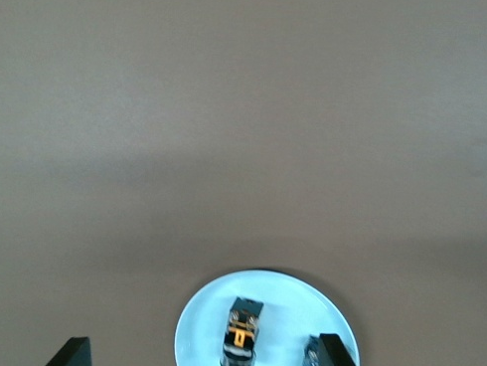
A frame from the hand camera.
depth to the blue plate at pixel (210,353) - 15.9in.
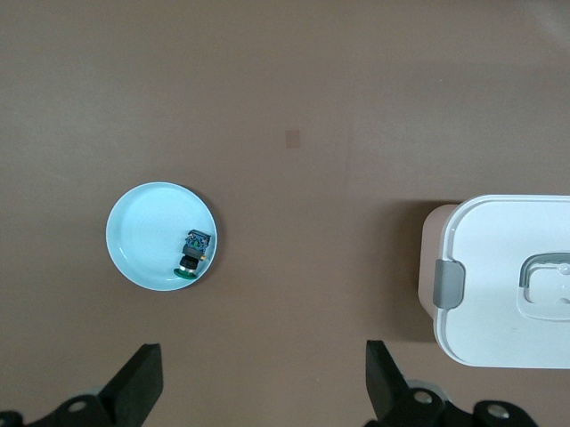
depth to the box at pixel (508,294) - 17.9in.
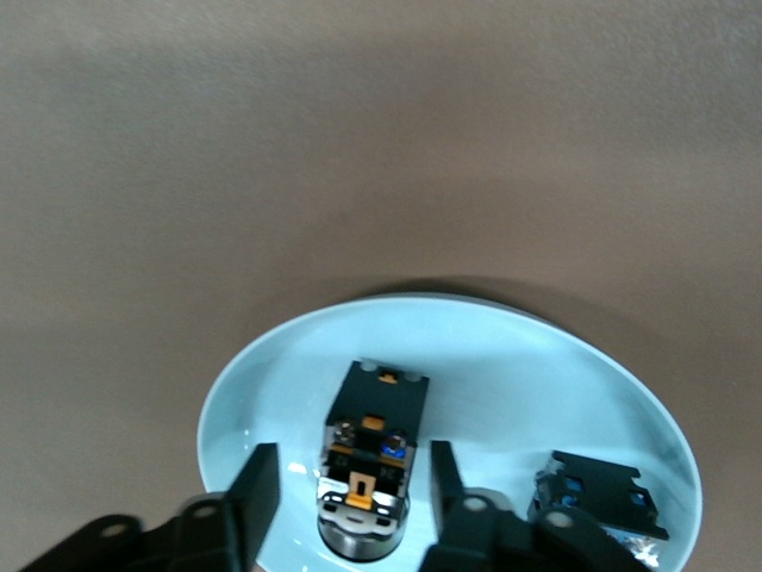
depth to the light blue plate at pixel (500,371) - 6.1in.
